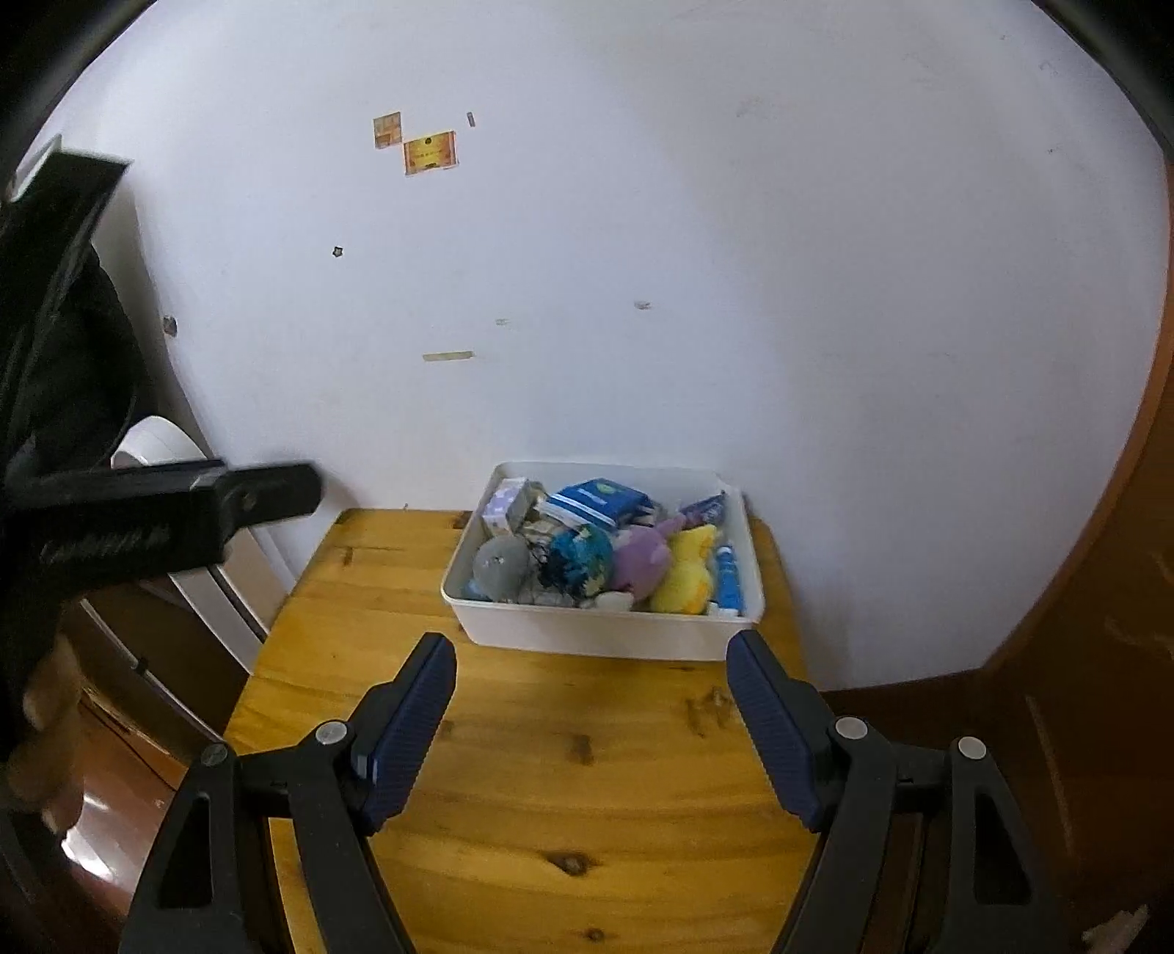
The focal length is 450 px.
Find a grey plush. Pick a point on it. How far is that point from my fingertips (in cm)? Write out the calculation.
Where the fingertips would meet: at (593, 631), depth ≈ 12.9 cm
Grey plush: at (501, 563), depth ≈ 38.9 cm
Ahead = object depth - fingertip depth = 38.9 - 12.9 = 26.0 cm
Right of the fingertips ≈ -7.8 cm
Down from the fingertips ≈ 1.3 cm
Total distance = sqrt(ahead^2 + right^2 + down^2) = sqrt(26.0^2 + (-7.8)^2 + 1.3^2) = 27.2 cm
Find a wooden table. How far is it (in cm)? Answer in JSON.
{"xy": [544, 764], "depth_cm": 32.1}
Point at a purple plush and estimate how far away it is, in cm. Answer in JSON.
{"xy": [643, 563], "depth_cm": 38.0}
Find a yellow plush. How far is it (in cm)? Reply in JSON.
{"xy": [690, 571], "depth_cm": 38.5}
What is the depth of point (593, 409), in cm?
46.9
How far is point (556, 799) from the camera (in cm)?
29.8
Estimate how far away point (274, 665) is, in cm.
39.0
